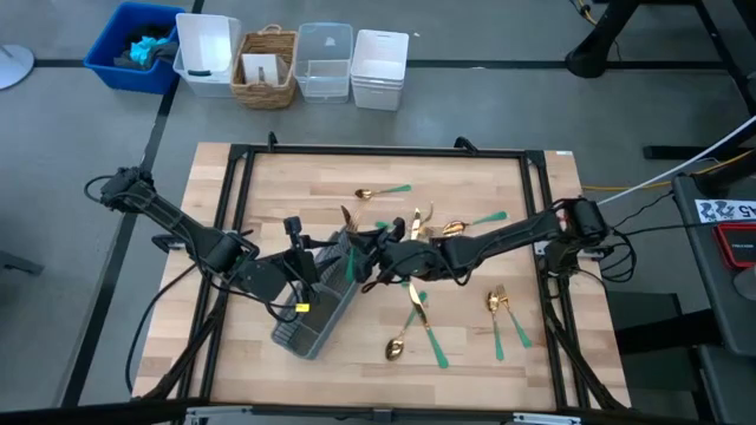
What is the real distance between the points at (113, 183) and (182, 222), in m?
0.17
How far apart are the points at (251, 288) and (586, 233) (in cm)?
59.1
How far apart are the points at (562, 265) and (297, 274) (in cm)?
62.2
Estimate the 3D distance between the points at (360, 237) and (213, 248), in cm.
29.8
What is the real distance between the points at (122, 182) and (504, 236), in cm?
72.9
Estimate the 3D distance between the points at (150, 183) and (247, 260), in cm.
25.5
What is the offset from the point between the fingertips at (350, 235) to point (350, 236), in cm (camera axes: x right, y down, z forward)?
0.1, 0.2, -1.1
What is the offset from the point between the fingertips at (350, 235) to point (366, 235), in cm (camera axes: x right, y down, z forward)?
3.8, -0.1, -2.4
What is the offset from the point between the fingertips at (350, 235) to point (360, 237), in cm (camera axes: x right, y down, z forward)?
2.6, 0.3, -3.8
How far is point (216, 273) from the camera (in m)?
0.67
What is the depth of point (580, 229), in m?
0.68
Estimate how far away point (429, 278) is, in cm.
75.9
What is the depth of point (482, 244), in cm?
71.9
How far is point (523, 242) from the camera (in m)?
0.68
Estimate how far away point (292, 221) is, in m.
0.72
